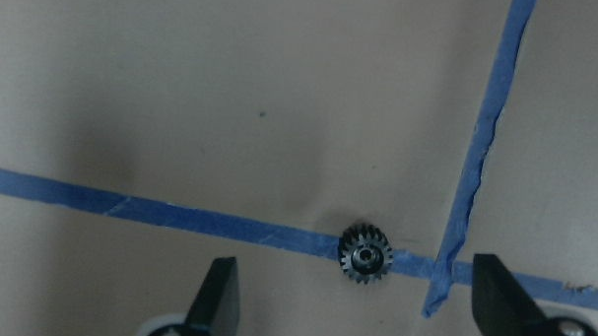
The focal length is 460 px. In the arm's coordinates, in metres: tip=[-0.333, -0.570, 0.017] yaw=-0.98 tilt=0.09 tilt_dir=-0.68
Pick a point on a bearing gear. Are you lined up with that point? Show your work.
Bearing gear: pixel (365, 253)
Going straight down, the gripper lands at: (342, 240)
Error right in the picture ≈ 0.010 m
Error up in the picture ≈ -0.007 m
Picture right, in the arm's axes = (cos(yaw), sin(yaw)) = (cos(-0.98), sin(-0.98)) = (0.557, -0.830)
Picture up, in the arm's axes = (-sin(yaw), cos(yaw)) = (0.830, 0.557)
Move = error right * picture right + error up * picture up = 0.010 * (0.557, -0.830) + (-0.007) * (0.830, 0.557) = (0.000, -0.012) m
Target = tip + move = (-0.333, -0.570) + (0.000, -0.012) = (-0.333, -0.582) m
Distance to move = sqrt(0.000^2 + (-0.012)^2) = 0.012 m
Lined up (within 0.02 m)? 0.012 < 0.02, so yes
